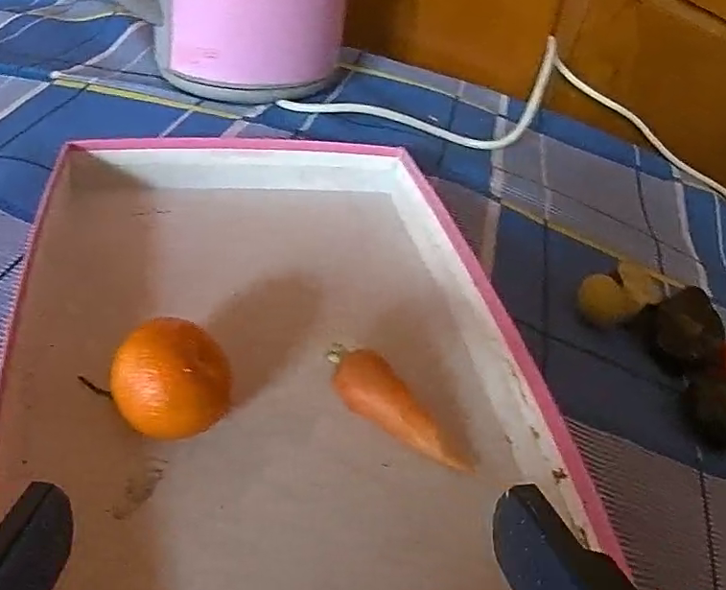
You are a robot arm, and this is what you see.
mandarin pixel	[171, 375]
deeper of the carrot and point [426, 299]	Point [426, 299]
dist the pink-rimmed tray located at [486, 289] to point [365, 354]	3 in
